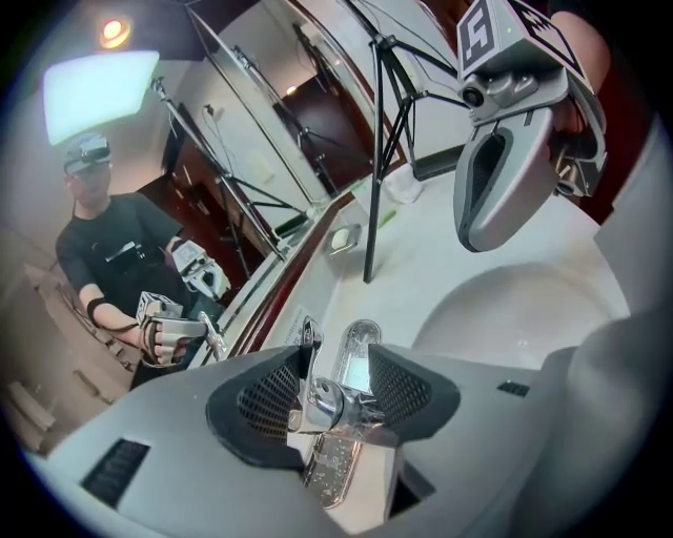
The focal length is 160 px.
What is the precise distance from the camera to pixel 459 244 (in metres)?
0.265

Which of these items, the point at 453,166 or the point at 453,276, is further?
the point at 453,166

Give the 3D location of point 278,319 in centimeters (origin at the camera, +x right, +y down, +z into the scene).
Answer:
(-8.1, 7.9, 21.8)

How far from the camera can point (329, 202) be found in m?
0.451

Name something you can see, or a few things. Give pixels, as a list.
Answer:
- upright lever [307,337]

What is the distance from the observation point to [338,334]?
0.874 ft

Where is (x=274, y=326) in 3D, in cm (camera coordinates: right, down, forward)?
(-8.4, 8.6, 21.1)

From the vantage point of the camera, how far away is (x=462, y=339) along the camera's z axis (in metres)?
0.158

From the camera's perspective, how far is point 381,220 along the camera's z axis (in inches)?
18.64

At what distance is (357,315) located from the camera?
0.915ft

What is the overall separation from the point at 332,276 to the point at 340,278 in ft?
0.091

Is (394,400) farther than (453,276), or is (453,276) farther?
(453,276)

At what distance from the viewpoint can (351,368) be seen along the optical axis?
20.4 centimetres

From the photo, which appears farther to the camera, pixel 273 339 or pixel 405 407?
pixel 273 339

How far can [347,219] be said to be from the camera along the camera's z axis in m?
0.479

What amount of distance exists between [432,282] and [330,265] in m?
0.214

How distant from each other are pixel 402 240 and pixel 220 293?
49.7cm

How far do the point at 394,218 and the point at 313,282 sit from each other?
0.339m
